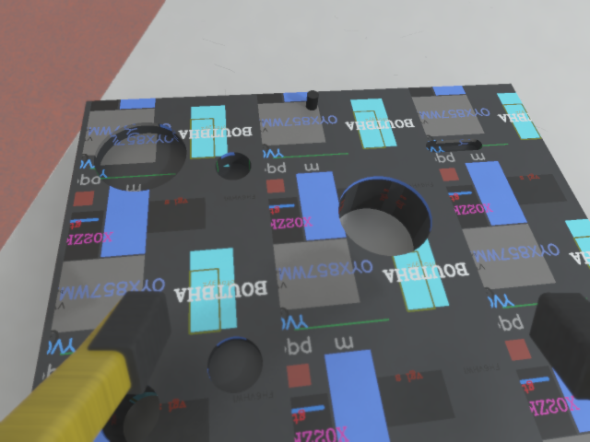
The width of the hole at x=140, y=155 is 4 cm.
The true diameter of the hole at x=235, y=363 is 2 cm.
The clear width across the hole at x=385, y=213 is 4 cm.
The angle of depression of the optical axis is 58°.
